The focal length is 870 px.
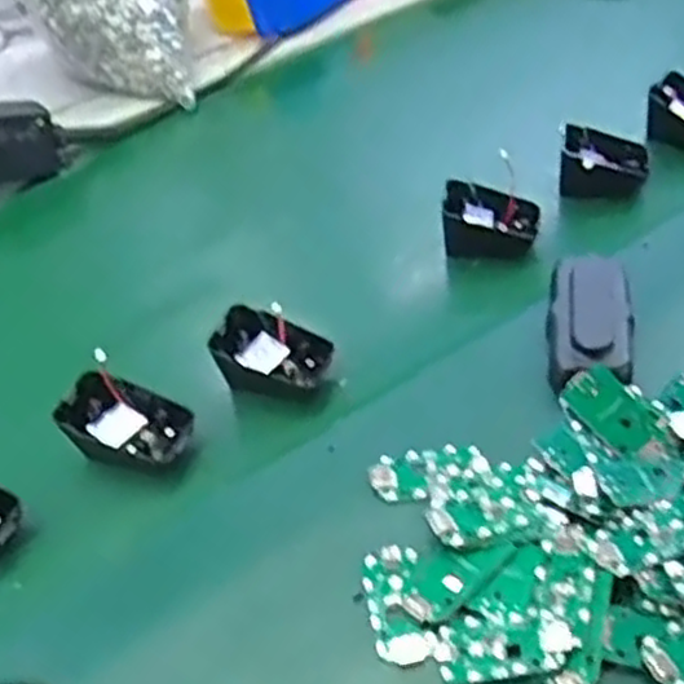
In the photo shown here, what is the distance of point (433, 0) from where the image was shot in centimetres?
93.6

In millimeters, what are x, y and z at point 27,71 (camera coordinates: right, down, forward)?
(-275, -234, 890)

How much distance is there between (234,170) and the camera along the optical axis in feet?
2.872

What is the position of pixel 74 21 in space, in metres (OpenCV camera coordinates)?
(-0.209, -0.252, 0.802)

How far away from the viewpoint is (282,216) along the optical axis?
906mm

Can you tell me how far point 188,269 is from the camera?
2.894 feet

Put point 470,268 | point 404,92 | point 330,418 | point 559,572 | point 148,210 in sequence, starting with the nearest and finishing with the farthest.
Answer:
point 559,572
point 330,418
point 470,268
point 148,210
point 404,92

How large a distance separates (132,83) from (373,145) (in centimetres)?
24.2

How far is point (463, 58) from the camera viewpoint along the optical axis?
96.8cm

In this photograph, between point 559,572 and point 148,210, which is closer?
point 559,572

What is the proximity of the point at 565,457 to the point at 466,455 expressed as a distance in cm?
5.8

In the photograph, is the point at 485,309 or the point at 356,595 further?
the point at 485,309

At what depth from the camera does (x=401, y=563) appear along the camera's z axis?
44.0cm

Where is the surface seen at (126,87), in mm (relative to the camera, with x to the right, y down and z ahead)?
(-175, -207, 817)

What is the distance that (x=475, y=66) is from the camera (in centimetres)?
97.4

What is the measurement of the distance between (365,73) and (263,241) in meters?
0.197

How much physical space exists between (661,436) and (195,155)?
0.537 metres

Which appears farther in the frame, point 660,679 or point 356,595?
point 356,595

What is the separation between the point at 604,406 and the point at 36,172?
496 millimetres

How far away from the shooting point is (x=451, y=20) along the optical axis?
0.948 meters

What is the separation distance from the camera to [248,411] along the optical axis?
0.535 meters

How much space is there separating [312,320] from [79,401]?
1.441 ft

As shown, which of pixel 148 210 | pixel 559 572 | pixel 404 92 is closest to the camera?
pixel 559 572
